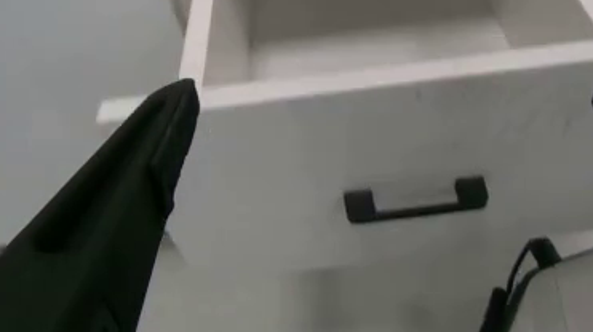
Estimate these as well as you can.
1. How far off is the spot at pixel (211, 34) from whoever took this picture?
422 mm.
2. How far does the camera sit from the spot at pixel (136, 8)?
490 mm.
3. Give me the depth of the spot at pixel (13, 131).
609 mm.
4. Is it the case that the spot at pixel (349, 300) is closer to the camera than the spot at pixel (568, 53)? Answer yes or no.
No.
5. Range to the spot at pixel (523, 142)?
343 mm.
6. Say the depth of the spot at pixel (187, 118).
125 mm.
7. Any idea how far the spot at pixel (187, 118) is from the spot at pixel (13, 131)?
560 mm.
